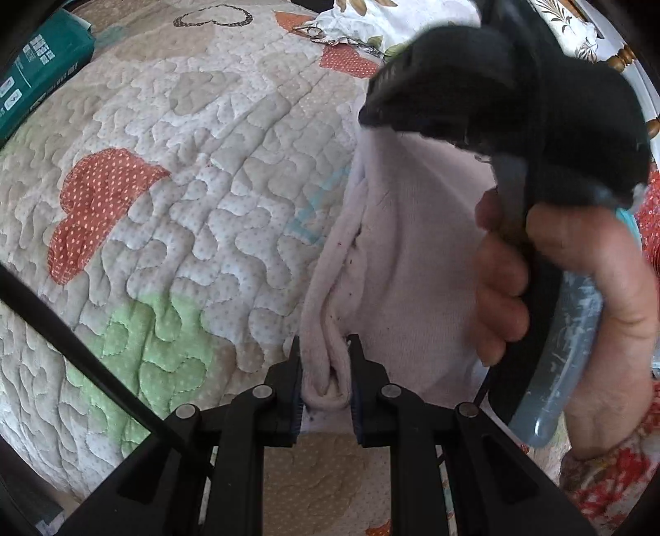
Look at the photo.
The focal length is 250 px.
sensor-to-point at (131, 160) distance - 0.11 m
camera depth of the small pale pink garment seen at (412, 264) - 0.14 m
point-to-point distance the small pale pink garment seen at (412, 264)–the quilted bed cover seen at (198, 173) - 0.14 m
